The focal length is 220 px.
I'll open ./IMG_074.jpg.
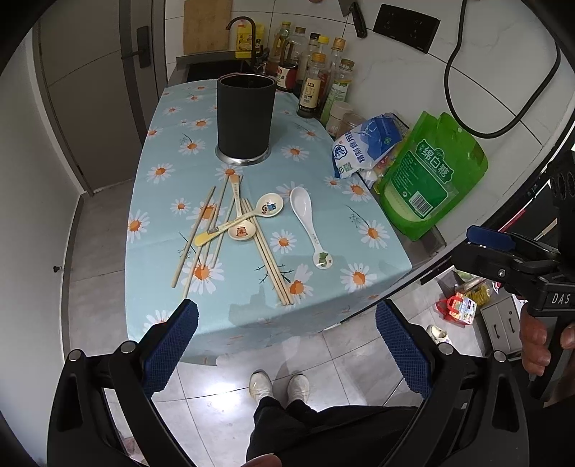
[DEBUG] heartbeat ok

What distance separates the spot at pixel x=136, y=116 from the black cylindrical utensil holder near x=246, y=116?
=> 130.5 centimeters
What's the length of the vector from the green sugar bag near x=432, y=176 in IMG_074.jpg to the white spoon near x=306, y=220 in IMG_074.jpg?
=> 23.3 centimeters
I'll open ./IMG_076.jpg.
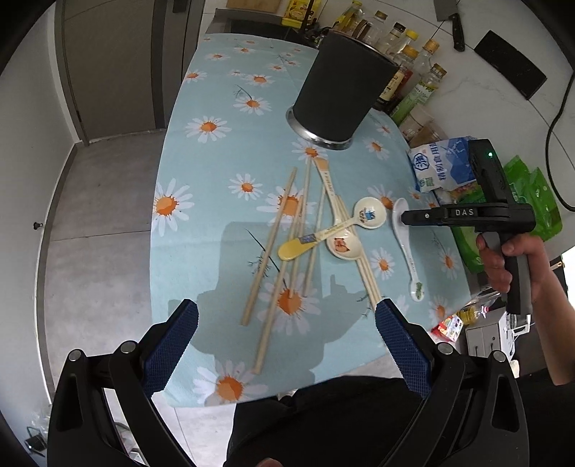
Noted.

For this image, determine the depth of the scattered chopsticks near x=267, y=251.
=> 21.6 centimeters
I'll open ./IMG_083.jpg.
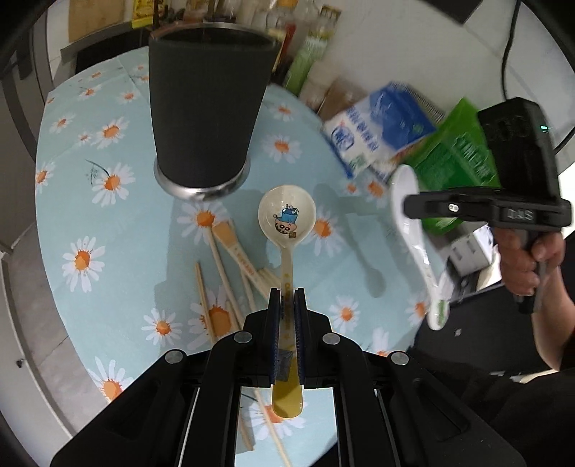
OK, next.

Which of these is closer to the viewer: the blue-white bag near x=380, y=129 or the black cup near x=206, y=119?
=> the black cup
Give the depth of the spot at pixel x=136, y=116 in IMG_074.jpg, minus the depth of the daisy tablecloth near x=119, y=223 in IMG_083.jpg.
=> 84.5 centimeters
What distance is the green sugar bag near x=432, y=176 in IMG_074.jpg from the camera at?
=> 31.0 centimeters
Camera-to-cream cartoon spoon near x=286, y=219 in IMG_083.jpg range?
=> 14.8 centimeters
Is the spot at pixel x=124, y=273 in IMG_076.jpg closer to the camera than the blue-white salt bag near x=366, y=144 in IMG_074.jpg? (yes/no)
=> no
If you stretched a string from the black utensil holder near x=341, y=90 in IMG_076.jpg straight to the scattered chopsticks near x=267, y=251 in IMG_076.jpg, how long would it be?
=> 22.2 centimeters
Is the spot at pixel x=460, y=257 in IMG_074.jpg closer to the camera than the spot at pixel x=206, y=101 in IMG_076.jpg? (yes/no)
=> yes
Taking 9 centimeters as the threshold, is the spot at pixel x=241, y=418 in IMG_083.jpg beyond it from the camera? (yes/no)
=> yes
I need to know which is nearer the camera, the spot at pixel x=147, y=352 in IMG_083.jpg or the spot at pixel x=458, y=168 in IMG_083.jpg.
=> the spot at pixel x=147, y=352 in IMG_083.jpg
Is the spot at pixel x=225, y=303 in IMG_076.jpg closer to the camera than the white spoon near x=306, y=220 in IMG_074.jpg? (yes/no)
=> yes
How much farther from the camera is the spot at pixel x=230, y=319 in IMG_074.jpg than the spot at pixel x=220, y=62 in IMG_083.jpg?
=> 16.7 centimeters
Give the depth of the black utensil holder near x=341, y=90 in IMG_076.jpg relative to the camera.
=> 23.0 centimeters
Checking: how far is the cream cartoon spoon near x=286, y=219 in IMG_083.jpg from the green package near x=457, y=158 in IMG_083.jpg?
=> 28.7 centimeters
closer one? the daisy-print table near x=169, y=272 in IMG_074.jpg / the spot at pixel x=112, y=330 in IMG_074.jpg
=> the daisy-print table near x=169, y=272 in IMG_074.jpg
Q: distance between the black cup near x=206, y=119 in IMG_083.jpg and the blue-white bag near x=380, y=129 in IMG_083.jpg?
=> 26.9 centimeters
